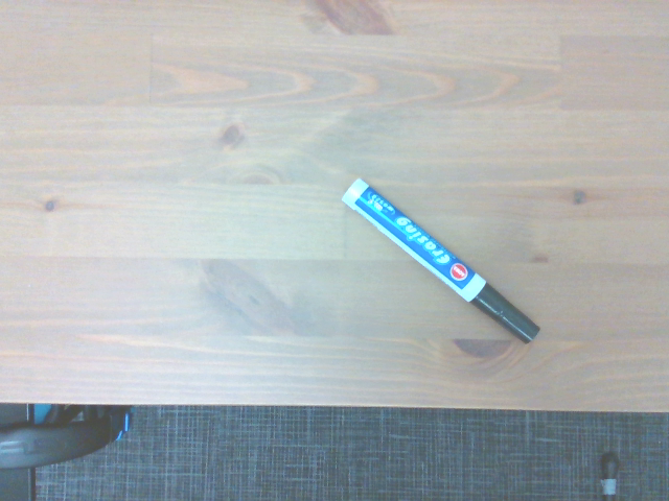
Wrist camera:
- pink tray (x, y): not in this picture
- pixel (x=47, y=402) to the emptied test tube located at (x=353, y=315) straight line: emptied test tube not visible
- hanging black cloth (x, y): no hanging black cloth visible
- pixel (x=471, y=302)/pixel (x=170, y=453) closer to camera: pixel (x=471, y=302)
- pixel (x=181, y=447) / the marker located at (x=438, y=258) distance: 0.827 m
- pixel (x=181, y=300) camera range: 0.375 m
